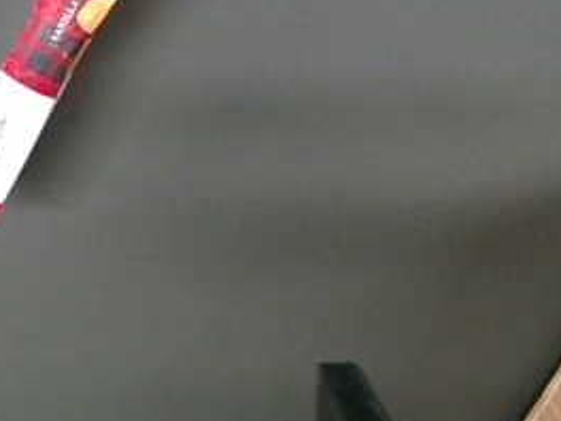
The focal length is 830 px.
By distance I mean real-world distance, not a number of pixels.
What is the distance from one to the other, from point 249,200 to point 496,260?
188 mm

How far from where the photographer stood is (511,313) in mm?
662

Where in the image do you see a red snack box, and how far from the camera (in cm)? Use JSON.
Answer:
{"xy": [52, 52], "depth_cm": 44.9}

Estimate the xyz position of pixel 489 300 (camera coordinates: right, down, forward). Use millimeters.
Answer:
(150, 64, 655)

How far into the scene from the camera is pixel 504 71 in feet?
1.932

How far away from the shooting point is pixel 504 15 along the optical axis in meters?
0.574

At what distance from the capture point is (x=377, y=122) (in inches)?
23.06

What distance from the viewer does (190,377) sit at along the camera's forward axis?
0.635 m

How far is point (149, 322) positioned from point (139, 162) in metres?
0.123

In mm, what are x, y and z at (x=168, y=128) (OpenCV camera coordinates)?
(-76, -56, 559)

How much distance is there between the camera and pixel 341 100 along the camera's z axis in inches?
22.65

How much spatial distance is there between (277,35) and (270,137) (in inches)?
2.80

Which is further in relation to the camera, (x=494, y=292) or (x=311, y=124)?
(x=494, y=292)

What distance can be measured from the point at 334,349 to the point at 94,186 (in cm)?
23.0

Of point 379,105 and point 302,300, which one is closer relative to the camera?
point 379,105

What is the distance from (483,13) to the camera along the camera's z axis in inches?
22.46

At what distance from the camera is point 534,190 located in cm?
62.6
